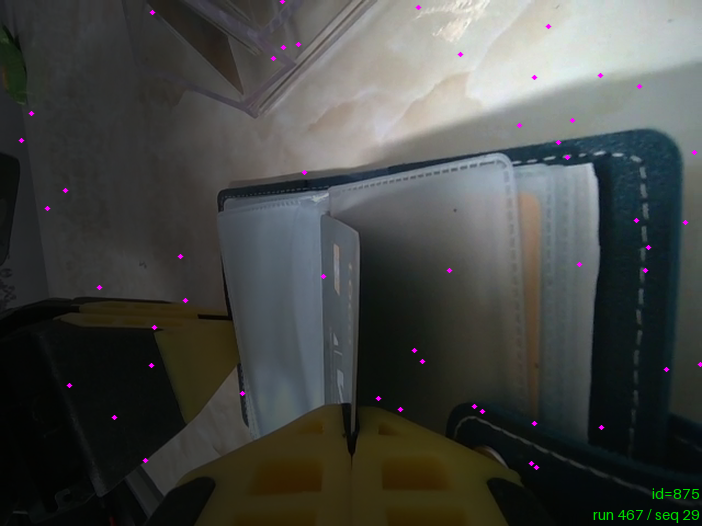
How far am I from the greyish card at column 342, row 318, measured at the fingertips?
From the end effector fingertips to the greyish card at column 342, row 318 it is 1.0 inches.

